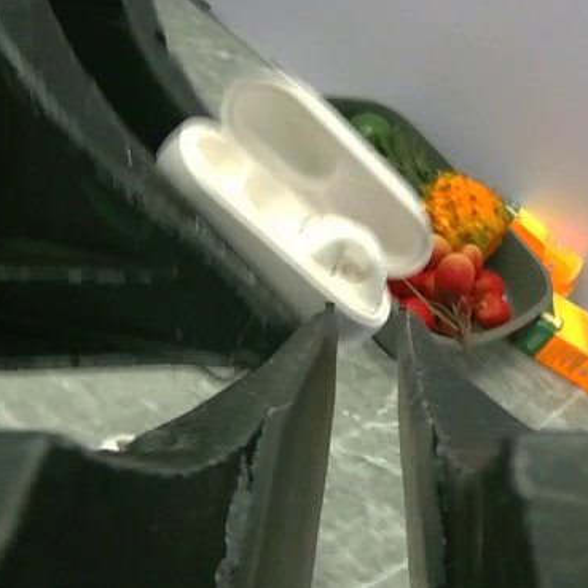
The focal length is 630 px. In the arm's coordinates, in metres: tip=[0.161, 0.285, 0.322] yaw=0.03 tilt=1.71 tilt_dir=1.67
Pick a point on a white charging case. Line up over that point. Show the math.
White charging case: pixel (322, 219)
Going straight down, the gripper lands at: (363, 327)
Error right in the picture ≈ -0.016 m
Error up in the picture ≈ 0.023 m
Picture right, in the arm's axes = (cos(yaw), sin(yaw)) = (cos(0.03), sin(0.03)) = (1.000, 0.030)
Picture up, in the arm's axes = (-sin(yaw), cos(yaw)) = (-0.030, 1.000)
Move = error right × picture right + error up × picture up = -0.016 × (1.000, 0.030) + 0.023 × (-0.030, 1.000) = (-0.017, 0.023) m
Goal = tip + move = (0.161, 0.285) + (-0.017, 0.023) = (0.144, 0.308) m
Distance to move = √((-0.017)² + 0.023²) = 0.029 m
Already lined up (within 0.02 m)? 0.029 ≥ 0.02, so no
